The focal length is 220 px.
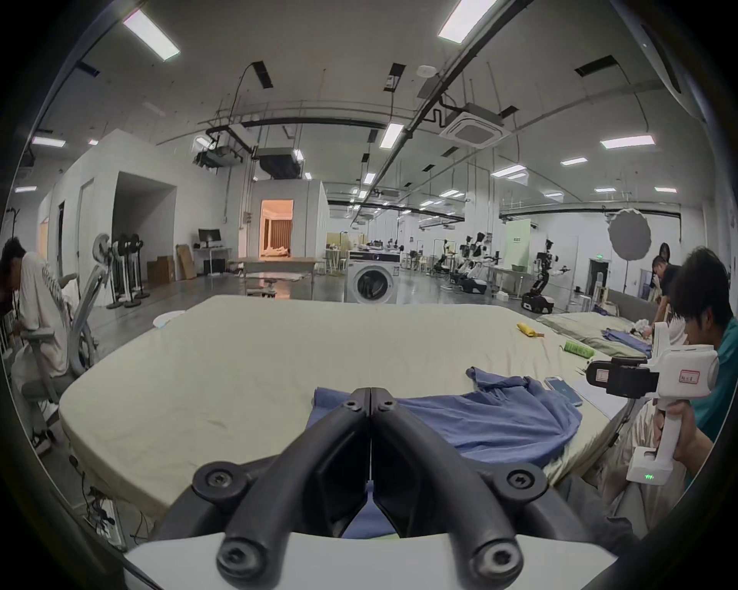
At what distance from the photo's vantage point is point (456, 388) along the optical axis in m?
0.52

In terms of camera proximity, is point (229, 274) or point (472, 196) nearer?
point (229, 274)

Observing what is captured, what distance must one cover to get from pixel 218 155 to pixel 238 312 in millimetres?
6140

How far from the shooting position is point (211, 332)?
66.5 centimetres

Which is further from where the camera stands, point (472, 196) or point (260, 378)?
point (472, 196)

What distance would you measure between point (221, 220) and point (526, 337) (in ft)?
24.78

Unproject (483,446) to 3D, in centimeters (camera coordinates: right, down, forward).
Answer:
(22.3, 29.6, 32.3)

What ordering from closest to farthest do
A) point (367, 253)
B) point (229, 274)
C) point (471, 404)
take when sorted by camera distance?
point (471, 404)
point (367, 253)
point (229, 274)

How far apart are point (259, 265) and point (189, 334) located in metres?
1.53

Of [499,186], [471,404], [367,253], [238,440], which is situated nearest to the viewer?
[238,440]

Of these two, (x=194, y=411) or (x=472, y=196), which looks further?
(x=472, y=196)

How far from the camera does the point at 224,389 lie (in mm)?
408

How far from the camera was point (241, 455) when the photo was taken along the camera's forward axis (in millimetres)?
256

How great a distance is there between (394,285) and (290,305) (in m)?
1.58

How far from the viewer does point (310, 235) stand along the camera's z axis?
6.86m

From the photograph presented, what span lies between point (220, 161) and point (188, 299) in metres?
4.53

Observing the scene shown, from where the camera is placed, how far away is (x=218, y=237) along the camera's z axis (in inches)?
201.65

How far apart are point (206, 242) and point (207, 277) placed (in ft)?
3.10

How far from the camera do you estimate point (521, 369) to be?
58.9 cm

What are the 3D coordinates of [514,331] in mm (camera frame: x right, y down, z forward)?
(724, 181, 929)

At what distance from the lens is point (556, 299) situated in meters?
3.71

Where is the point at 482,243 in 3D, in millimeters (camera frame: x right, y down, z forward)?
(2898, -1330, 4991)

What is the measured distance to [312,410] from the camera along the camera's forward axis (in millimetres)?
404
